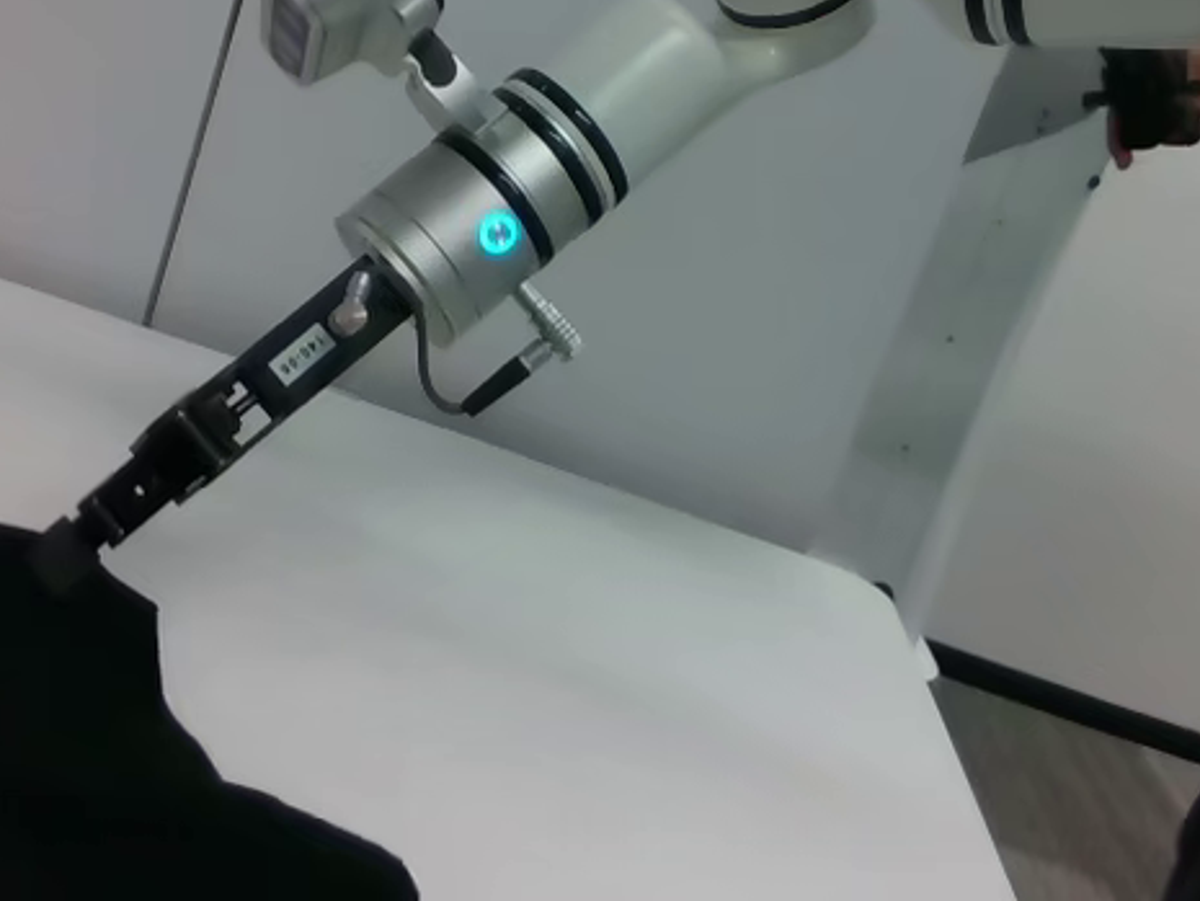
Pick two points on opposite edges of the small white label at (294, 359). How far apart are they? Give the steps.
Actual size ~ 2.2 cm
Opposite edges: (276, 376), (327, 332)
Size in the image = sqrt((327 - 276)**2 + (376 - 332)**2) = 67 px
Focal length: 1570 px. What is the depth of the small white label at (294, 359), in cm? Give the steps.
Depth = focal length * actual size / size in the image = 1570 * 2.2 / 67 = 51.6 cm
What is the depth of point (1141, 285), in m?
2.37
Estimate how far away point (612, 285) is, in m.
0.83
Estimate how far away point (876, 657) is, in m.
0.71
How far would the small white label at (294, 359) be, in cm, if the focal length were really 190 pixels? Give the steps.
Depth = focal length * actual size / size in the image = 190 * 2.2 / 67 = 6.2 cm
